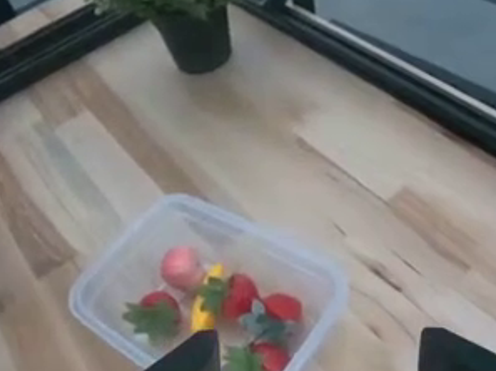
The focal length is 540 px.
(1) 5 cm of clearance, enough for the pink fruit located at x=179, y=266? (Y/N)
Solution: Y
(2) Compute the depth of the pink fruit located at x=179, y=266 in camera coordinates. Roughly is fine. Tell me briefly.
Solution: Approximately 40 cm.
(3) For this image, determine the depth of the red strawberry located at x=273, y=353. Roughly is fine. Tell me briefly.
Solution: 35 cm or so.
